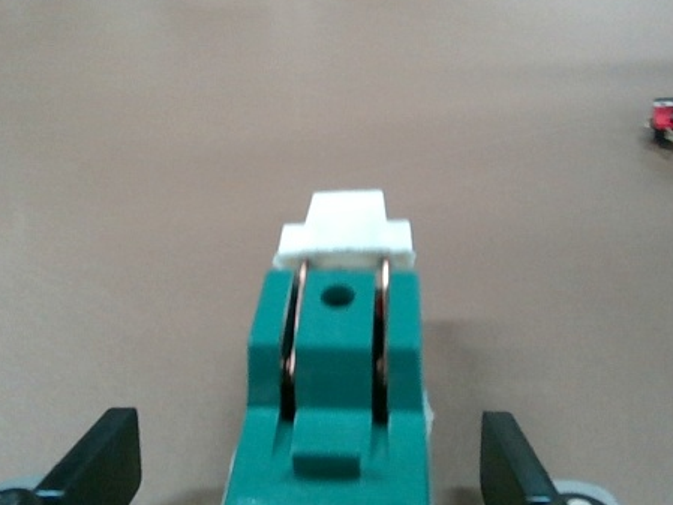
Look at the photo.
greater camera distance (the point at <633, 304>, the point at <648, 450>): the point at <633, 304>
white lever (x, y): <345, 231>
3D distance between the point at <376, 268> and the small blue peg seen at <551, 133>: not in frame
